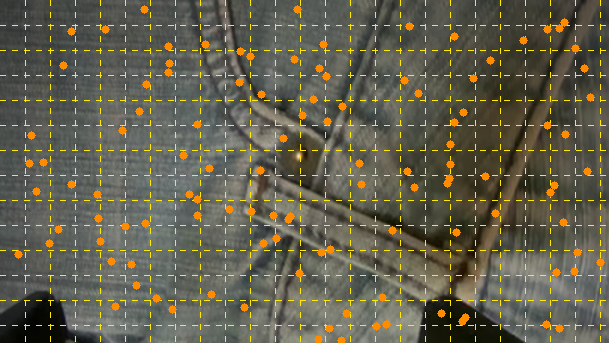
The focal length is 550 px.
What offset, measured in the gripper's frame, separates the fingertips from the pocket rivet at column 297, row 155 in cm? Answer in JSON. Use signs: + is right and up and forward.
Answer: {"right_cm": 1.3, "up_cm": 1.3, "forward_cm": 3.8}
